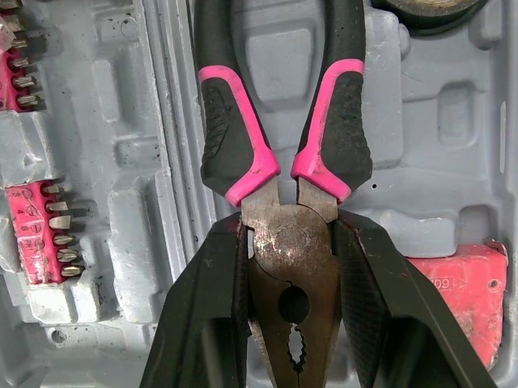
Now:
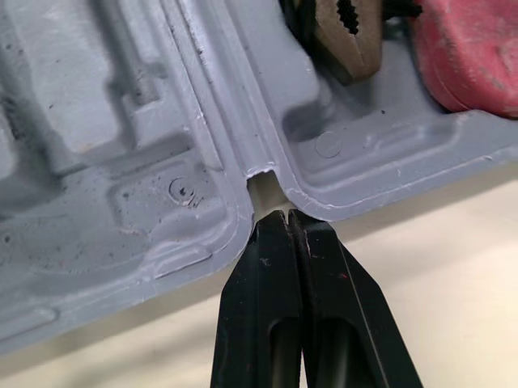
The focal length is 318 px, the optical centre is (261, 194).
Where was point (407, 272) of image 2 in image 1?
out of view
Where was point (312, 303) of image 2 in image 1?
on the gripper
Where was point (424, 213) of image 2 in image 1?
out of view
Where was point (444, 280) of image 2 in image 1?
out of view
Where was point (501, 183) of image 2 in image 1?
out of view
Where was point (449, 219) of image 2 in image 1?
out of view
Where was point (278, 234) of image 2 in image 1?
on the gripper
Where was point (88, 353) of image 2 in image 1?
out of view
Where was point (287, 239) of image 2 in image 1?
on the gripper
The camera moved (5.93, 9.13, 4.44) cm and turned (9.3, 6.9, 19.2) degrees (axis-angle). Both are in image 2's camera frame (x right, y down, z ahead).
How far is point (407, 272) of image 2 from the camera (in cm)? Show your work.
In image 1: out of view, so can't triangulate
Depth by eye ≈ 10.1 cm
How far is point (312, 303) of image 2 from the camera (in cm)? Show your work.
In image 1: it moves with the camera, so can't triangulate
Depth by eye ≈ 6.0 cm
